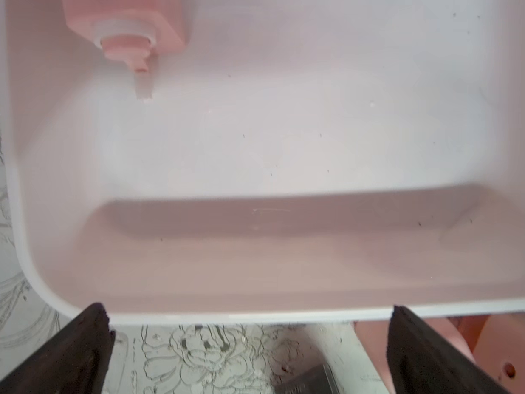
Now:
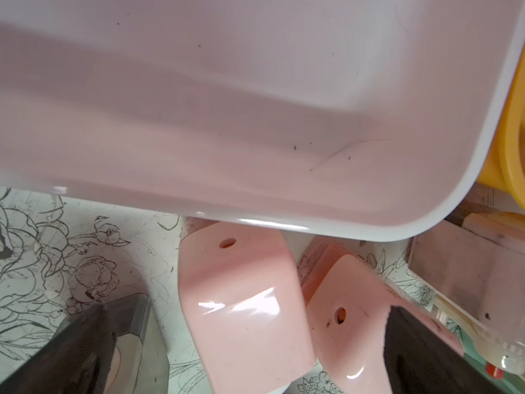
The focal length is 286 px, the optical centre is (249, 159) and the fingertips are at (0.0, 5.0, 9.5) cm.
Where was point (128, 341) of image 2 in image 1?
out of view
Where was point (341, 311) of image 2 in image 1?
[508, 366]
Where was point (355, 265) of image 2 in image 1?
[505, 319]
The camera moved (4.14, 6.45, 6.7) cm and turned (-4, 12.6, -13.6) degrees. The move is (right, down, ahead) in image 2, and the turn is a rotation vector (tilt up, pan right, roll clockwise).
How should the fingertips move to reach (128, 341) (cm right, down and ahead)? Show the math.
Same point in image 1: out of view, so can't triangulate
Estimated depth ≈ 14.7 cm
Right of the camera ≈ -6.2 cm
Down from the camera ≈ 8.8 cm
Offset = (right, down, depth) − fingertips = (-6.2, 8.8, 14.7) − (0.0, 5.0, 9.5) = (-6.2, 3.8, 5.2) cm
Would closing now pinch that exact spot? no
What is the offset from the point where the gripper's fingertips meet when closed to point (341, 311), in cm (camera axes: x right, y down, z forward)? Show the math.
Same point in image 1: (508, 366)
Lens distortion: small, but non-square pixels can throw off triangulation
Estimated depth ≈ 16.2 cm
Right of the camera ≈ 5.2 cm
Down from the camera ≈ 8.1 cm
Offset = (right, down, depth) − fingertips = (5.2, 8.1, 16.2) − (0.0, 5.0, 9.5) = (5.2, 3.1, 6.7) cm
Would closing now pinch that exact spot? no
